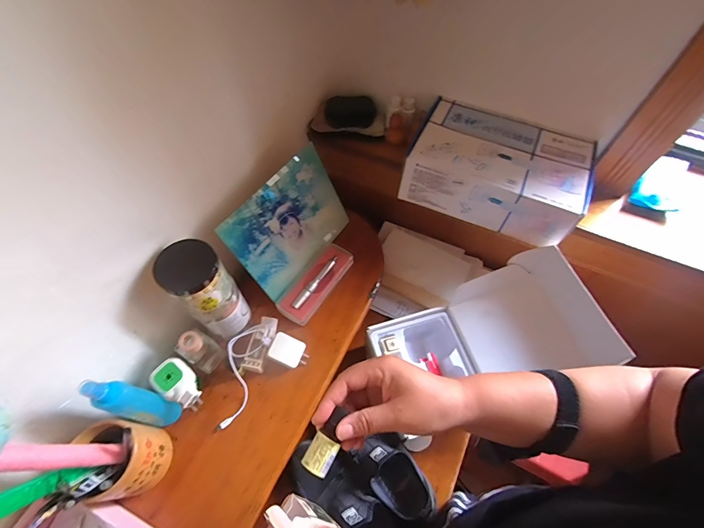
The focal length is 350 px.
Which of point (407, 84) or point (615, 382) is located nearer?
point (615, 382)

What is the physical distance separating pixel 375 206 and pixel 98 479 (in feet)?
2.489

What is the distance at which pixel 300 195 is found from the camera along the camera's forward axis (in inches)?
26.48

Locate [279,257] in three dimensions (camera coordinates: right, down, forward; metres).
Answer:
(-0.138, -0.012, 0.662)

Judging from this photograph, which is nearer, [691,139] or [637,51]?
[637,51]

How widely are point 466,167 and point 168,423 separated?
66.0 centimetres

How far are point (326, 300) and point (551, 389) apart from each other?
42.8 centimetres

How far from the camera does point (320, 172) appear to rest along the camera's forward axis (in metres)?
0.694

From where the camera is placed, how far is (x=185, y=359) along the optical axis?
0.561m

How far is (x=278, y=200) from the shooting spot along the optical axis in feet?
2.092

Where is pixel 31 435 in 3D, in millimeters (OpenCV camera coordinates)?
(-391, 209, 424)

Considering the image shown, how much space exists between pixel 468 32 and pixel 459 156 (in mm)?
211

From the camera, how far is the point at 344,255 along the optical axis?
72.8cm

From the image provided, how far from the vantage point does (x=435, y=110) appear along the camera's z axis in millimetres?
740

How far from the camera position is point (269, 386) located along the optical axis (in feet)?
1.988

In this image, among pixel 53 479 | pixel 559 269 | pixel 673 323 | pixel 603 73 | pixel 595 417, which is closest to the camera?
pixel 595 417

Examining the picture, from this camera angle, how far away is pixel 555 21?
44.5cm

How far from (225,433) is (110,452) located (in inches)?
6.18

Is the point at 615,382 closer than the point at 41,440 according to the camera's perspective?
Yes

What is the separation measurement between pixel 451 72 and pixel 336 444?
73.8 cm

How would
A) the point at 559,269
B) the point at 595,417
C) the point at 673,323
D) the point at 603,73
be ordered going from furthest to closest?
the point at 673,323
the point at 559,269
the point at 603,73
the point at 595,417

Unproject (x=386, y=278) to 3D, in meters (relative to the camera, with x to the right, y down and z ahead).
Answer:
(0.081, 0.035, 0.827)

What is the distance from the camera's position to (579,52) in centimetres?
47.6
